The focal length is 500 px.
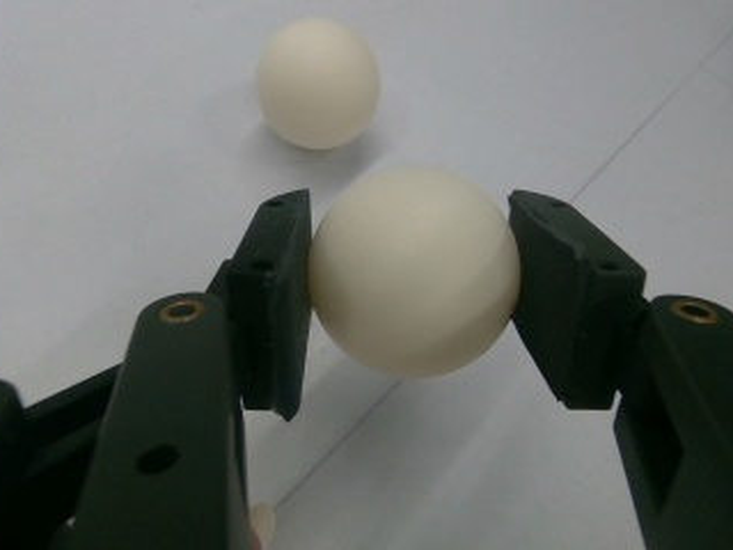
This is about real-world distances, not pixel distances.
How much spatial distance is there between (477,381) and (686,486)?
8.4 cm

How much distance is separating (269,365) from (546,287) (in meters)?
0.052

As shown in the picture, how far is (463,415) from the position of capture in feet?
0.454

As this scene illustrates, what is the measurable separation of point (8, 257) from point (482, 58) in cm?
18.4

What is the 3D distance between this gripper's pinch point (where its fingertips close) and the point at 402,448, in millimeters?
57

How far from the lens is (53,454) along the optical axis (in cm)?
6.6

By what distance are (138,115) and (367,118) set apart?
0.081m

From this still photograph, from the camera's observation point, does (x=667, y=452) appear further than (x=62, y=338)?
No

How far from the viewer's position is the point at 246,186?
0.164m

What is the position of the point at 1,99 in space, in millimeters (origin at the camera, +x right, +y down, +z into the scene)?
(-125, -60, 171)

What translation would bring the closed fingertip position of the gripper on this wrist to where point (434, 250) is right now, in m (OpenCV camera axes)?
(0.005, 0.000, -0.020)

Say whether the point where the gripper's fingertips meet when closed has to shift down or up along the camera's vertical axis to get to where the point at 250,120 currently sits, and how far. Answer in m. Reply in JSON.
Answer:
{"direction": "up", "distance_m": 0.050}

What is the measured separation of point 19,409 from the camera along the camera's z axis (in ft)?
0.206

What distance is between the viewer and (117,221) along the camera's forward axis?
0.505 feet

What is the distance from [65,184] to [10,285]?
0.036 m

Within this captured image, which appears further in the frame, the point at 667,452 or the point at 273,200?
the point at 273,200

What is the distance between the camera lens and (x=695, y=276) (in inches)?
6.65

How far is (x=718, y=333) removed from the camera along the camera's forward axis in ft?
0.229

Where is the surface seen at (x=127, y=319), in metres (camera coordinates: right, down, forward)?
(-0.067, 0.013, 0.140)

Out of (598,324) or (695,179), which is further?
(695,179)

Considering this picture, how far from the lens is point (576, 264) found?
8.2 cm

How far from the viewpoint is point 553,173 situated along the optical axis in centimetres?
18.2

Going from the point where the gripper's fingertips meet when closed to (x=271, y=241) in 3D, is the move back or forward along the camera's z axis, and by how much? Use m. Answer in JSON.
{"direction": "back", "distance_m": 0.017}

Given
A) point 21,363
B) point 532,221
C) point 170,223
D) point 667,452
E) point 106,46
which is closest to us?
point 667,452

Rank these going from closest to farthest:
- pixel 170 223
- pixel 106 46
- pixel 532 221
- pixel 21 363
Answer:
pixel 532 221, pixel 21 363, pixel 170 223, pixel 106 46

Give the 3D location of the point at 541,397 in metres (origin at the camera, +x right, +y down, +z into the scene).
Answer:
(0.051, 0.036, 0.143)

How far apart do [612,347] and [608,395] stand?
10 millimetres
